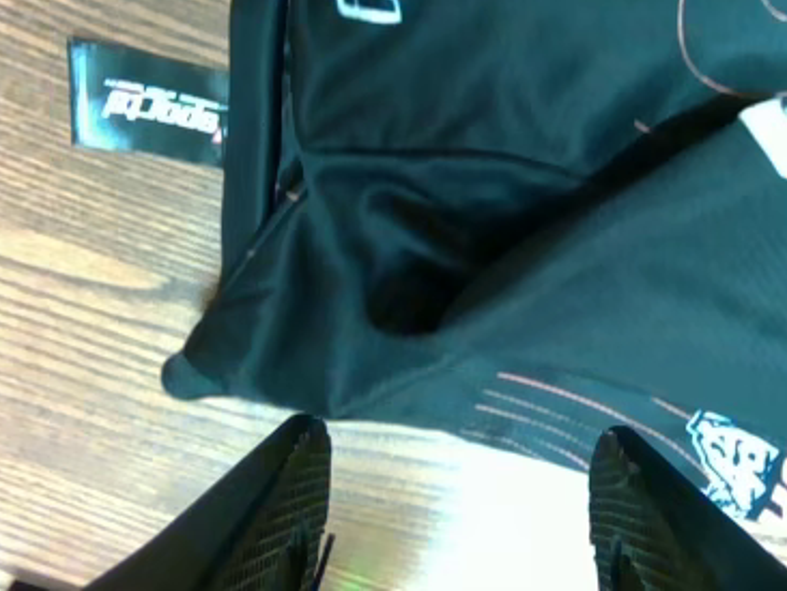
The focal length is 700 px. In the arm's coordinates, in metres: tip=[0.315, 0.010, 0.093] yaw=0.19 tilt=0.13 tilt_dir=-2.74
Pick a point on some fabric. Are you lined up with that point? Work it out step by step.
Fabric: at (545, 258)
Where the gripper would land: (509, 168)
Gap right in the picture: about 0.010 m
Gap up in the picture: about -0.021 m
Picture right, in the arm's axes = (cos(yaw), sin(yaw)) = (cos(0.19), sin(0.19)) = (0.982, 0.189)
Picture up, in the arm's axes = (-sin(yaw), cos(yaw)) = (-0.189, 0.982)
Move = gap right * picture right + gap up * picture up = 0.010 * (0.982, 0.189) + (-0.021) * (-0.189, 0.982) = (0.014, -0.019) m
Target = tip + move = (0.315, 0.010) + (0.014, -0.019) = (0.329, -0.009) m
Length of the move = sqrt(0.014^2 + (-0.019)^2) = 0.024 m
Lined up (within 0.02 m)? 0.024 >= 0.02, so no
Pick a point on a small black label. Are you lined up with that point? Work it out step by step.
Small black label: at (149, 99)
Where the gripper would land: (509, 168)
Gap right in the picture: about -0.100 m
Gap up in the picture: about 0.010 m
Picture right, in the arm's axes = (cos(yaw), sin(yaw)) = (cos(0.19), sin(0.19)) = (0.982, 0.189)
Picture up, in the arm's axes = (-sin(yaw), cos(yaw)) = (-0.189, 0.982)
Move = gap right * picture right + gap up * picture up = -0.100 * (0.982, 0.189) + 0.010 * (-0.189, 0.982) = (-0.100, -0.009) m
Target = tip + move = (0.315, 0.010) + (-0.100, -0.009) = (0.215, 0.001) m
Length of the move = sqrt((-0.100)^2 + (-0.009)^2) = 0.100 m
Lined up (within 0.02 m)? 0.100 >= 0.02, so no
